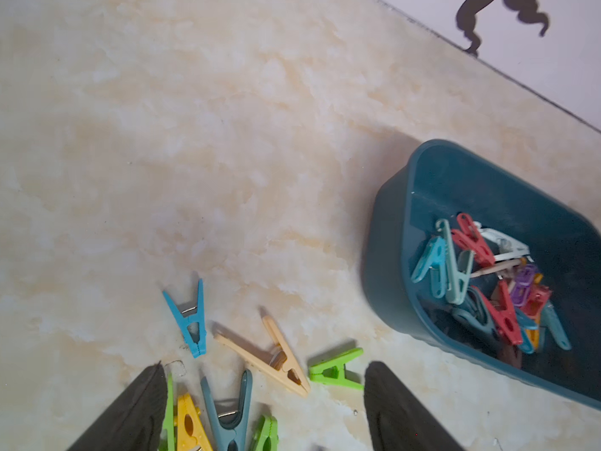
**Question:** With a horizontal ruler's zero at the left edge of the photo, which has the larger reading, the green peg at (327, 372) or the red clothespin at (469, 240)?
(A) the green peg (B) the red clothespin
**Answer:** B

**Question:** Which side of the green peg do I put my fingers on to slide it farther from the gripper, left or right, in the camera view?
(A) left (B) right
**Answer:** A

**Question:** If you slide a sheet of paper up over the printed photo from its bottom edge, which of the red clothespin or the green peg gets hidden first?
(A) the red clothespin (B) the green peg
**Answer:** B

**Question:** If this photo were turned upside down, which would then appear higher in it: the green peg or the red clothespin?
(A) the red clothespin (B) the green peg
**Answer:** B

